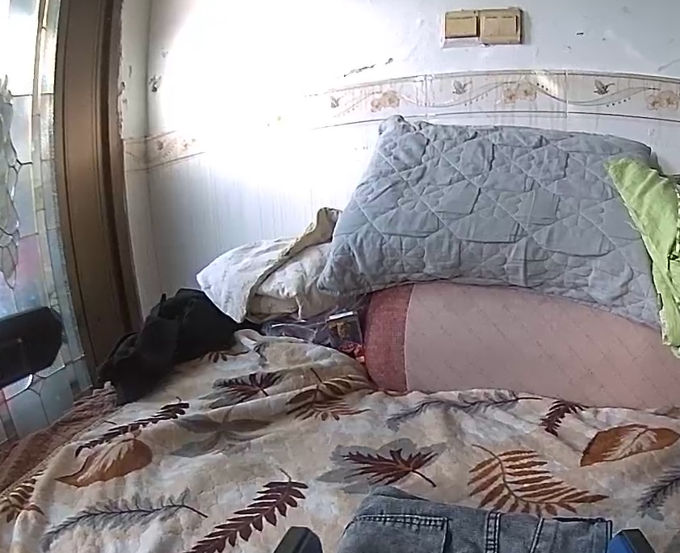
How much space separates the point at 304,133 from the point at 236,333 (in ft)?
1.678

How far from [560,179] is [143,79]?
126.9cm

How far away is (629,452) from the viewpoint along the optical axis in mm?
530

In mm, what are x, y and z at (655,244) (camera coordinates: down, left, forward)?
(-69, -450, 623)

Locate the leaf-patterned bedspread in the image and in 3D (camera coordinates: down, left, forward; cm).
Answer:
(531,461), at (22.5, -23.5, 54.9)

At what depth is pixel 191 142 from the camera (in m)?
1.365

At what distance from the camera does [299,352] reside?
0.905m

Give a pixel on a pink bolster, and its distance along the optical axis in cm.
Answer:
(572, 349), 70.9 cm

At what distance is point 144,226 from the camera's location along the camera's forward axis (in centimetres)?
146.6

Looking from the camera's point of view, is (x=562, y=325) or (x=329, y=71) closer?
(x=562, y=325)

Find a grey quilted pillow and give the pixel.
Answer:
[493,210]

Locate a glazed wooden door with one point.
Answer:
(7,99)

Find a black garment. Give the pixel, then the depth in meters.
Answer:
[170, 332], 0.964 meters

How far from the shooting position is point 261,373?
87.6cm

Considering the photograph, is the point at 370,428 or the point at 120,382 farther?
the point at 120,382

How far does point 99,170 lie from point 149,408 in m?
0.842

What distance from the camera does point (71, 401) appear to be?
48.49 inches

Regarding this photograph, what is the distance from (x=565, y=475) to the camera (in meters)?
0.503

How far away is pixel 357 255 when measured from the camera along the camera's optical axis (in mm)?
873

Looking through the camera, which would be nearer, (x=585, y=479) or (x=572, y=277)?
(x=585, y=479)

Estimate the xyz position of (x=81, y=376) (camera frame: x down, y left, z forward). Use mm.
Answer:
(229, 759, 1278)

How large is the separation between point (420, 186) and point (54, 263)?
98.6 centimetres
